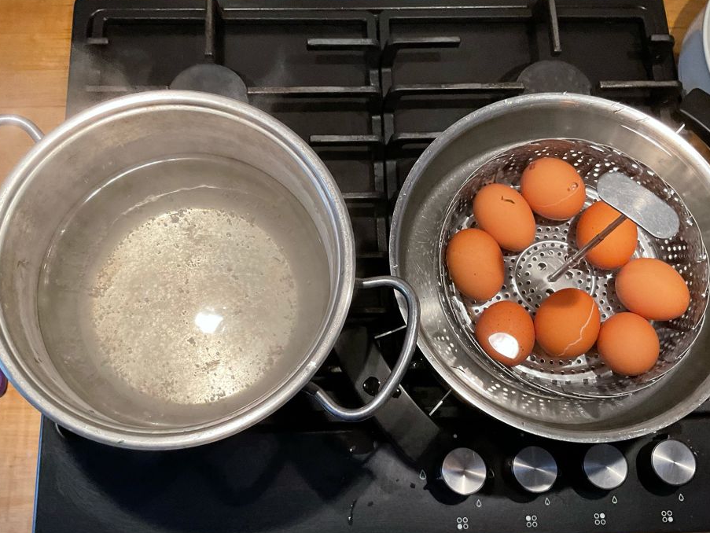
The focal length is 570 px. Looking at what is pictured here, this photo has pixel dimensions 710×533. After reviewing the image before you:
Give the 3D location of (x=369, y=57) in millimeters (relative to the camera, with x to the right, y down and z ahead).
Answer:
(18, -264, 727)

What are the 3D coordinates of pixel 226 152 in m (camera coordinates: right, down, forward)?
(-0.14, -0.13, 0.63)

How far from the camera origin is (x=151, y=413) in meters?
0.58

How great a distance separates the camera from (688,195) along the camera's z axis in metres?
0.67

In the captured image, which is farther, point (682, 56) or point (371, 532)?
point (682, 56)

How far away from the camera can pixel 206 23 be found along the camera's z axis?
2.32 feet

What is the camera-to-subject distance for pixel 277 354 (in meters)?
0.62

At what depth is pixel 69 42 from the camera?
77 cm

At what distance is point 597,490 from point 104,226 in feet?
2.04

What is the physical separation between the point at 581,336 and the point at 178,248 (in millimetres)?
458

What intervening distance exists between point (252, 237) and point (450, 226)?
0.23 m

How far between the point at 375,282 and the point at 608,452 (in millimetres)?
342

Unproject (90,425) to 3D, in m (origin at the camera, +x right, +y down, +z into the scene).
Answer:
(-0.21, 0.13, 0.44)

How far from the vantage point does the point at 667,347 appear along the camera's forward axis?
66 cm

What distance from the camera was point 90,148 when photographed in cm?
57

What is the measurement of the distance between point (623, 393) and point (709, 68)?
0.41 meters

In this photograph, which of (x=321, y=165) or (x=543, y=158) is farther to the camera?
(x=543, y=158)

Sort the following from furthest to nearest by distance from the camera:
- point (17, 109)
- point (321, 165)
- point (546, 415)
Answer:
point (17, 109) → point (546, 415) → point (321, 165)

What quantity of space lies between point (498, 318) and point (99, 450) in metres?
0.45

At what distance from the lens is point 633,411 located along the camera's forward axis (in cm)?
63

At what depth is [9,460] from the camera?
640 mm

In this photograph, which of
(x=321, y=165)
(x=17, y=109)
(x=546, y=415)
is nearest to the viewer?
(x=321, y=165)

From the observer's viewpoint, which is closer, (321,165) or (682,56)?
(321,165)
